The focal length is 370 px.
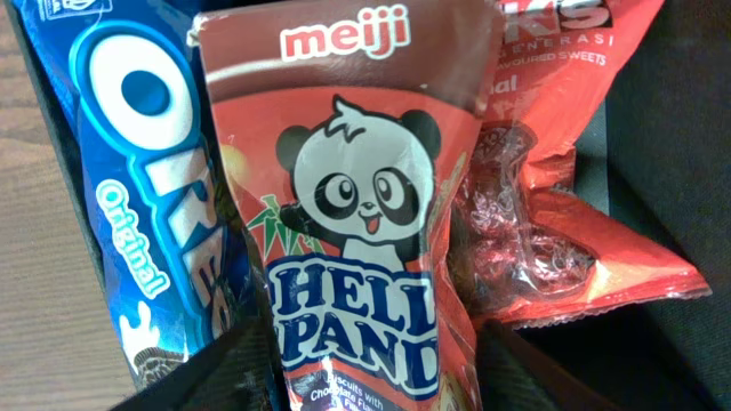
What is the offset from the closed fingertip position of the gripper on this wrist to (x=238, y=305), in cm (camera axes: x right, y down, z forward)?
(-3.7, -0.5, 1.2)

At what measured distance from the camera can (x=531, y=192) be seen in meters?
0.142

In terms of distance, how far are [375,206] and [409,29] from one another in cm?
3.4

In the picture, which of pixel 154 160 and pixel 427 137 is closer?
pixel 427 137

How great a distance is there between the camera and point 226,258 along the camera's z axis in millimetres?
104

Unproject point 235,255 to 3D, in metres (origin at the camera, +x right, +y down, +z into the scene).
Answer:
(-0.038, 0.014, 0.107)

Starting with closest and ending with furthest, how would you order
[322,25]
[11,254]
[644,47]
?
1. [322,25]
2. [644,47]
3. [11,254]

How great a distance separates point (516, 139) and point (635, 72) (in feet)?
0.216

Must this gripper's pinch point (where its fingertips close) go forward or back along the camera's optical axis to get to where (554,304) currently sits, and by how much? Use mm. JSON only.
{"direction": "forward", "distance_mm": 41}

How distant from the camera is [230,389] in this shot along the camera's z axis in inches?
3.03

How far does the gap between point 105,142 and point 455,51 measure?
8.5 cm

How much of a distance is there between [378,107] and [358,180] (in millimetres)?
15

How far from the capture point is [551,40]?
0.121 m

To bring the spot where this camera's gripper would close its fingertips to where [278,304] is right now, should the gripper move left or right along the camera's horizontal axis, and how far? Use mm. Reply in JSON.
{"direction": "left", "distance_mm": 19}

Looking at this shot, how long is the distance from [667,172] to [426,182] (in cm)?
11.7

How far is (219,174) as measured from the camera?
0.102m

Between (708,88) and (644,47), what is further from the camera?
(644,47)

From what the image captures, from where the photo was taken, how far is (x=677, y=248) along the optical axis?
0.134 meters

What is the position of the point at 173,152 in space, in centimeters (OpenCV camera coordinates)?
(-4.9, -1.4, 9.3)

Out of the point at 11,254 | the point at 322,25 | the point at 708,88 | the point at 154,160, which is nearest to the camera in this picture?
the point at 322,25

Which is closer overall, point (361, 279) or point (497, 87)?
point (361, 279)

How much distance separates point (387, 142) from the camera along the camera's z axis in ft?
0.235

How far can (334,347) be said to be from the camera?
0.079 meters

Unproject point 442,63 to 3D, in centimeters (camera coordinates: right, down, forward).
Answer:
(1.4, -2.7, 6.9)

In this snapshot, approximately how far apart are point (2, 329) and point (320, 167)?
9.97 inches

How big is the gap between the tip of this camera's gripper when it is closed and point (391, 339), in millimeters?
22

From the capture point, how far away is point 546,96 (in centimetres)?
11.9
